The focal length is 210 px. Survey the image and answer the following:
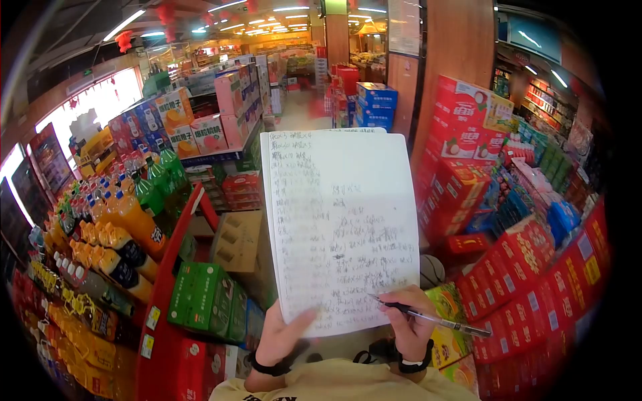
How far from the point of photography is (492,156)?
0.90 m

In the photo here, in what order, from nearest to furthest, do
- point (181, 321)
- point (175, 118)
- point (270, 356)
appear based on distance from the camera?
point (270, 356) → point (181, 321) → point (175, 118)

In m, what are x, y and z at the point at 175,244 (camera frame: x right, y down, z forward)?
(-0.547, 0.200, 0.711)

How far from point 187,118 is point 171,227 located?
111.7 cm

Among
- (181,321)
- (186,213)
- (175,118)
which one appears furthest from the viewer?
(175,118)

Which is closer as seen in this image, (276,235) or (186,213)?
(276,235)

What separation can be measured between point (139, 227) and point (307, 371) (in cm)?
70.9

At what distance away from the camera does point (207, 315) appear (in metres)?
0.56

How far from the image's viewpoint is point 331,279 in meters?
0.23

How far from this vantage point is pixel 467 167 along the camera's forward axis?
0.87 metres

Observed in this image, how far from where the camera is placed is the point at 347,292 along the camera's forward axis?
23.1 centimetres

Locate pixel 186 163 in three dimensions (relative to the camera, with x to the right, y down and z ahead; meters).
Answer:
(-1.213, -0.328, 1.794)

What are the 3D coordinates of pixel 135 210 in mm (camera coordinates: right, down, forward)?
(-616, 50, 546)

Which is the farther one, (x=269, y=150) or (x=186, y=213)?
(x=186, y=213)

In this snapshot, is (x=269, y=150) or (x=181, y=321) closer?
(x=269, y=150)

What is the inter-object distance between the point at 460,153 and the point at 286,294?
4.064 feet

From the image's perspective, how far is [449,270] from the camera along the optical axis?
1322 mm

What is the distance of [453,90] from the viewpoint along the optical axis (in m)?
0.74

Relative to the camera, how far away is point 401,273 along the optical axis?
0.23 metres

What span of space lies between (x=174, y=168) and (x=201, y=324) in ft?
2.26

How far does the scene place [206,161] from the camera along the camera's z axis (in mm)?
1781

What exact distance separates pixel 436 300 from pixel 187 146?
2.10 meters

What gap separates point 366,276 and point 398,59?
4.367 feet
